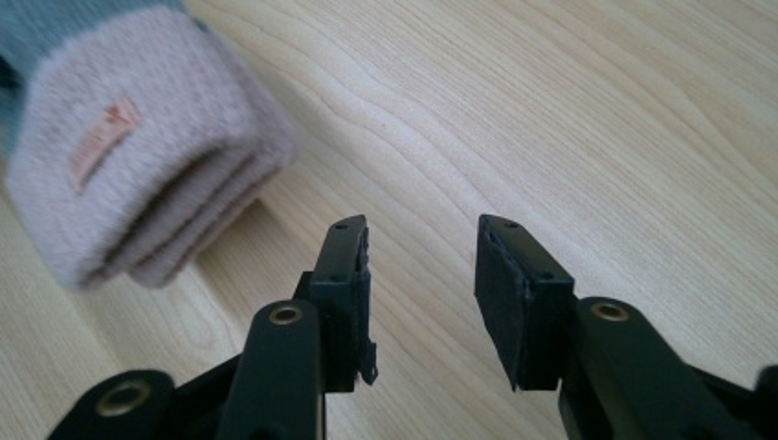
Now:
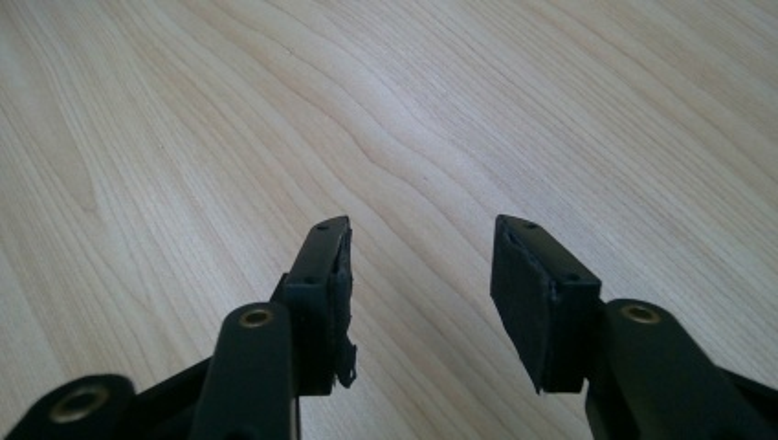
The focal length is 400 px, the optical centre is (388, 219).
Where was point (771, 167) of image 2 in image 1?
[668, 100]
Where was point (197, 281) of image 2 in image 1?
hidden
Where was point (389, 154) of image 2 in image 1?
[352, 109]
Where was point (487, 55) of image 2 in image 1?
[432, 23]
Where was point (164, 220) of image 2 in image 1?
hidden
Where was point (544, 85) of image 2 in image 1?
[481, 45]
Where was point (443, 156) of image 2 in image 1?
[398, 108]
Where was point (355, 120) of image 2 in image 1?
[321, 82]
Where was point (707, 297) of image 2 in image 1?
[622, 205]
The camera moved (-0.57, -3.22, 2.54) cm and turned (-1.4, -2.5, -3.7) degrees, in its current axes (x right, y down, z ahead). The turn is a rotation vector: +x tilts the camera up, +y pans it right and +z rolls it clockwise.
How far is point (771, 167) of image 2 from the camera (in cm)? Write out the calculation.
Match in image 1: (668, 100)
Lens distortion: small
With the camera's turn undone = (668, 100) rotated by (1.4, 2.5, 3.7) degrees = (705, 105)
Parallax in x = 705 - 771 = -66 px
Pixels from centre = 705 - 388 = 317 px
Depth = (focal length * move right - pixels from centre * move ahead) / parallax = (400 * (-0.57) - 317 * 2.54) / (-66) = (-228 - 805.18) / (-66) = -1033.18 / (-66) = 15.7 cm
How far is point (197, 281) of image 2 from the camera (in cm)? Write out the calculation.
Match in image 1: hidden, so can't triangulate
Depth by eye: about 15.9 cm
